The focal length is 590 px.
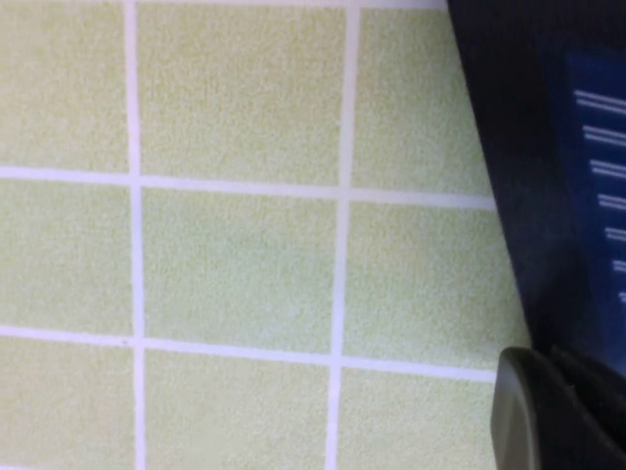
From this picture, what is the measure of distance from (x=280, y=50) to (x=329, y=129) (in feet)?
0.067

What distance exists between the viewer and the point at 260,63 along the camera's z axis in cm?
13.3

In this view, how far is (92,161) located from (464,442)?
113mm

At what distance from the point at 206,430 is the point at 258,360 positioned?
24 millimetres

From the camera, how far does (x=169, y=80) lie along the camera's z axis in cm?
13.6

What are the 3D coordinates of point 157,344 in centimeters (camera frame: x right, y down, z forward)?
(-3.9, 2.6, 15.1)

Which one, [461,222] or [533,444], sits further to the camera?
[461,222]

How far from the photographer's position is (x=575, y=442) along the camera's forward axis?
7.8cm

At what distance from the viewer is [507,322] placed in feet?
0.445

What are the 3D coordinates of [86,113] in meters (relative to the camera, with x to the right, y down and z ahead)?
(-0.053, -0.031, 0.141)

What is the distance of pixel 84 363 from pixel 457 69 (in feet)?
0.383

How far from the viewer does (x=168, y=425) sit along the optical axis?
156mm

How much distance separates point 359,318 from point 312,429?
0.105ft

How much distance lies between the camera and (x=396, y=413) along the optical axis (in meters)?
0.145

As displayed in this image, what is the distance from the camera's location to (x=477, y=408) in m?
0.141

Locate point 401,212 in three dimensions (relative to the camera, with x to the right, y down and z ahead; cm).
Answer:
(2.1, -0.7, 13.5)

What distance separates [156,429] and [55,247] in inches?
2.12

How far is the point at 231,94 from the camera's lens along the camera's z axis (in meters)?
0.135

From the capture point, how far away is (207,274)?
0.145 meters
